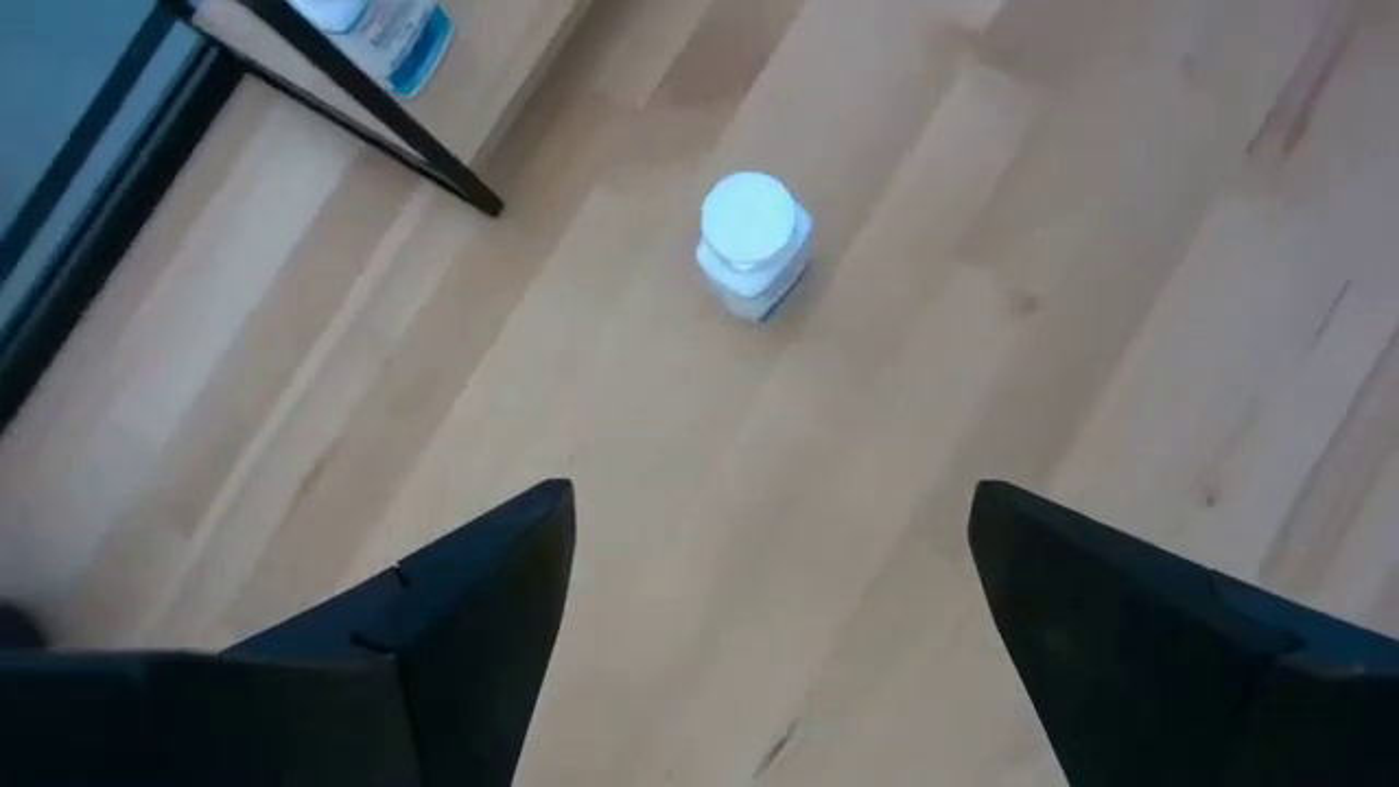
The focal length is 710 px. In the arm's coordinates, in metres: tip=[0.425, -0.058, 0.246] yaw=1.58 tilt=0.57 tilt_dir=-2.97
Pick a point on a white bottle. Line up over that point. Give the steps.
White bottle: pixel (755, 219)
Going straight down, the gripper lands at: (777, 543)
Offset right in the image ≈ -0.007 m
Offset up in the image ≈ 0.129 m
Image right, in the arm's axes = (cos(yaw), sin(yaw)) = (cos(1.58), sin(1.58)) = (-0.009, 1.000)
Image up, in the arm's axes = (-sin(yaw), cos(yaw)) = (-1.000, -0.009)
Move = offset right × image right + offset up × image up = -0.007 × (-0.009, 1.000) + 0.129 × (-1.000, -0.009) = (-0.129, -0.008) m
Target = tip + move = (0.425, -0.058) + (-0.129, -0.008) = (0.296, -0.066) m
Length of the move = √((-0.129)² + (-0.008)²) = 0.129 m
Already lined up (within 0.02 m)? 0.129 ≥ 0.02, so no
